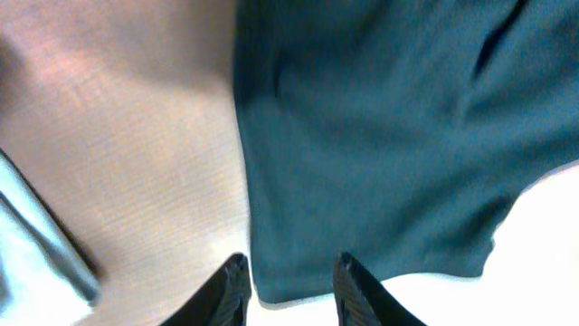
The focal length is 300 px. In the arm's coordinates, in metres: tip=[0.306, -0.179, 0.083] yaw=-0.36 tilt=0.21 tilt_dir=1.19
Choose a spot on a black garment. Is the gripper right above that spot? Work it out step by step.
Black garment: pixel (407, 98)
Where the gripper would land: (288, 182)
Error right in the picture ≈ 0.068 m
Error up in the picture ≈ 0.052 m
Picture right, in the arm's axes = (cos(yaw), sin(yaw)) = (cos(-0.36), sin(-0.36)) = (0.936, -0.352)
Picture up, in the arm's axes = (-sin(yaw), cos(yaw)) = (0.352, 0.936)
Move = error right · picture right + error up · picture up = 0.068 · (0.936, -0.352) + 0.052 · (0.352, 0.936) = (0.082, 0.025) m
Goal = tip + move = (0.306, -0.179) + (0.082, 0.025) = (0.388, -0.154) m
Length of the move = √(0.082² + 0.025²) = 0.086 m
Lined up (within 0.02 m)? 0.086 ≥ 0.02, so no
